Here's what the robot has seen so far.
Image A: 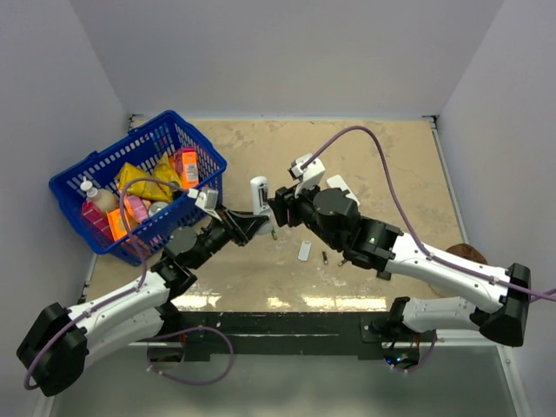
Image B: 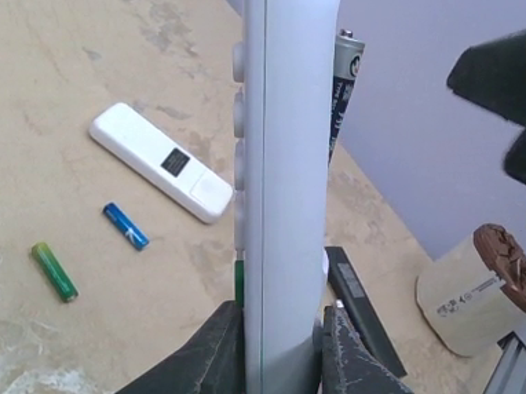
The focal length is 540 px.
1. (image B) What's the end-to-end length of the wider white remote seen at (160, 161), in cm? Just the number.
13.3
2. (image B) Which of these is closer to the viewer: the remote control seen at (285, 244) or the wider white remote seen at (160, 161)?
remote control
